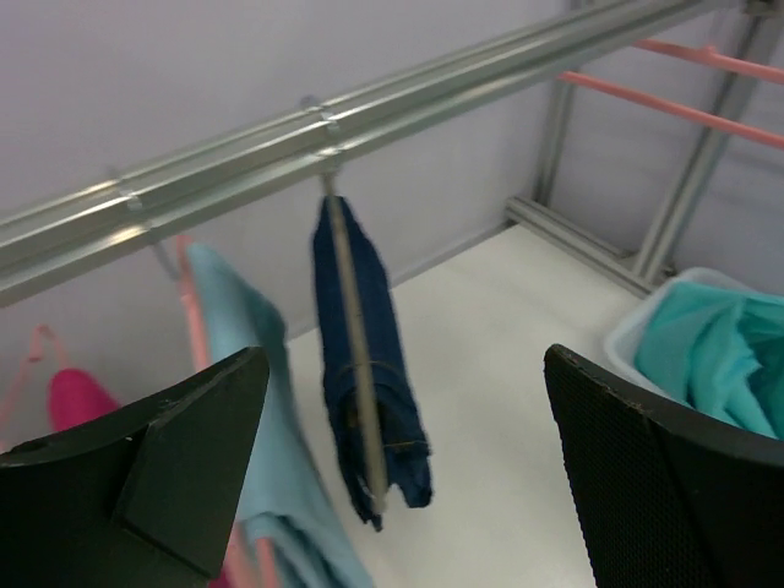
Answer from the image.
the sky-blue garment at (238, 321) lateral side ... Left
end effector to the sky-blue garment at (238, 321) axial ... 0.138 meters
